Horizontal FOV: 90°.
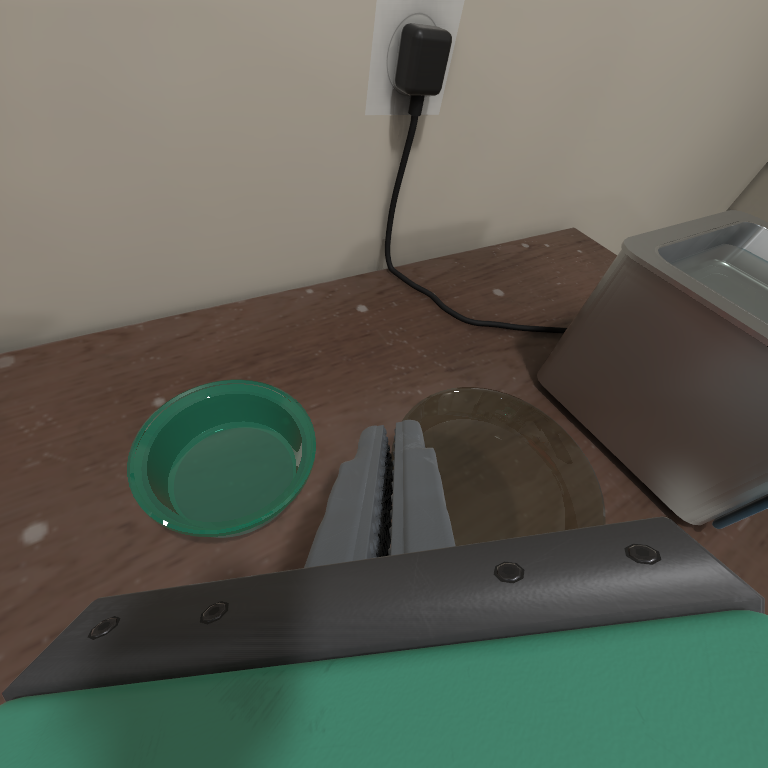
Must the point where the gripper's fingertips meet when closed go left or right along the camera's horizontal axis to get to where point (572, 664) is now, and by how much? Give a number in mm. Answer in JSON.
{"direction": "right", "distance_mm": 17}

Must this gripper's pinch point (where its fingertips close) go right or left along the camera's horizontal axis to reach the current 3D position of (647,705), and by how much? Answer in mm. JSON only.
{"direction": "right", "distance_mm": 22}

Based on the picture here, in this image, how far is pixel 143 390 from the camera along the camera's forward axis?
0.907 ft

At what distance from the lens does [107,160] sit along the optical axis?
24.7cm

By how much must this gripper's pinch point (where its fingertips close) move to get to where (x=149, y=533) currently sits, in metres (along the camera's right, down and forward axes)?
(-0.138, 0.055, 0.033)

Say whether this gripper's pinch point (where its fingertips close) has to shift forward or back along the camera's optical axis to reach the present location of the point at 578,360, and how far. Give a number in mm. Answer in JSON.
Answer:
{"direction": "forward", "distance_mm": 113}

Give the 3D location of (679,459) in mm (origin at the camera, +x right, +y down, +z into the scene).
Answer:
(198, 50, 256)

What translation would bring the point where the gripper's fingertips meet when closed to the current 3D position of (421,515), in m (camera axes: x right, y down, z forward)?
(0.005, 0.005, -0.083)

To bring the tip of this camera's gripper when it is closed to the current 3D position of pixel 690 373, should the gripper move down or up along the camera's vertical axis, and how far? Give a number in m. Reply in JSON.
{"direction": "up", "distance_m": 0.036}

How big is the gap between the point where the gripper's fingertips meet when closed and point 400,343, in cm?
18.1

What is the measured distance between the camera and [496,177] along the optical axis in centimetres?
44.3

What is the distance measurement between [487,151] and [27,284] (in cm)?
42.7

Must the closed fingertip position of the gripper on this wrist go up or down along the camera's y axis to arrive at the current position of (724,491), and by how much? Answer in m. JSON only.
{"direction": "down", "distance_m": 0.037}

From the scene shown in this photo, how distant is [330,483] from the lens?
25.3 cm

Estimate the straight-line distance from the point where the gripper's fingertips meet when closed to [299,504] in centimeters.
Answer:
9.4

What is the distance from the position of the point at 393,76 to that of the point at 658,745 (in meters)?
0.386

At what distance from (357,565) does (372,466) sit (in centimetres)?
6.7

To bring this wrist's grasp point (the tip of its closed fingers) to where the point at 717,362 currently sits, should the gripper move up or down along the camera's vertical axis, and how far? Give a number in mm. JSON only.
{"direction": "up", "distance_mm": 42}

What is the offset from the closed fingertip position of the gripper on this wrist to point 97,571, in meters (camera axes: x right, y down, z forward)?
(-0.155, 0.069, 0.018)

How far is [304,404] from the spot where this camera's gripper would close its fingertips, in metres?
0.127
